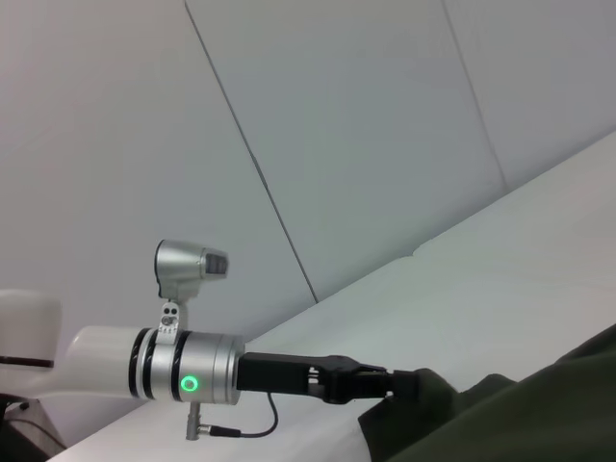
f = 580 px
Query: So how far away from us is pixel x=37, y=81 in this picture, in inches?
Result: It's about 30 inches away.
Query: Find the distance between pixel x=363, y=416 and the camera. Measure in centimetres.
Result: It's 53 centimetres away.
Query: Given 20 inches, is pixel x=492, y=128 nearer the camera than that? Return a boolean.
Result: false
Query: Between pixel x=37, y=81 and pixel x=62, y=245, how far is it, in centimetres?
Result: About 22 centimetres.
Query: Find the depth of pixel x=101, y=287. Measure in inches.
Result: Maybe 32 inches.
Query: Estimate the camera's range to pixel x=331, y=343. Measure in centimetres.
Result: It's roughly 73 centimetres from the lens.
